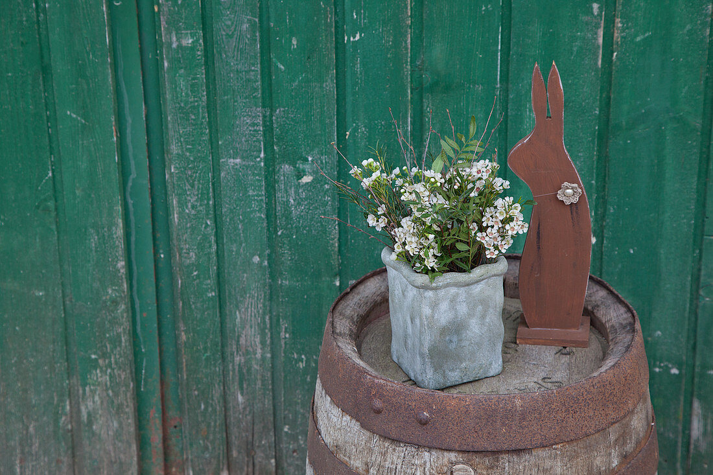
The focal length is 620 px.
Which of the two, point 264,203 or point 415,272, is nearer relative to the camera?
point 415,272

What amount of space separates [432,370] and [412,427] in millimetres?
164

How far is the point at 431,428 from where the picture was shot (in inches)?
40.9

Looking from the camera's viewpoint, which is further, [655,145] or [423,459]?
[655,145]

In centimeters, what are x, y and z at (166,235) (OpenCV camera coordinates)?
(-60, -1, 194)

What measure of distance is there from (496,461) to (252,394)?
118 cm

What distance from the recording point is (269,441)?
6.82ft

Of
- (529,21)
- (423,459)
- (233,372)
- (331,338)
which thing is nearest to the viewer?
(423,459)

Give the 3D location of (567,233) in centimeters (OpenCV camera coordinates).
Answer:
(43, -1, 127)

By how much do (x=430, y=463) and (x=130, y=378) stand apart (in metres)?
1.29

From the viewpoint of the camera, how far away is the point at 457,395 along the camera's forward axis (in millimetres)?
1031

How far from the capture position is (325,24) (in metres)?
1.77

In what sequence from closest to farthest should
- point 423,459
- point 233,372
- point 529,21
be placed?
point 423,459 → point 529,21 → point 233,372

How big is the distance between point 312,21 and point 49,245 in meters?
1.06

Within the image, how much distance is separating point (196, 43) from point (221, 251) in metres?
0.63

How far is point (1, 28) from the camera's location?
180cm

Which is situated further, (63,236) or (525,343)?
(63,236)

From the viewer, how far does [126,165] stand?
188cm

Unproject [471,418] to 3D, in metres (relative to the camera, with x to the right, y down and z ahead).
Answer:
(0.19, 0.30, 1.02)

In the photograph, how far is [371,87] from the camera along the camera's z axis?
5.88ft

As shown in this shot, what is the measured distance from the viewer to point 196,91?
1.83 meters

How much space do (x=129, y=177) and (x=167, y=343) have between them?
55cm

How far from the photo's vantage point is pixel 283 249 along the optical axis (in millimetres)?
1929
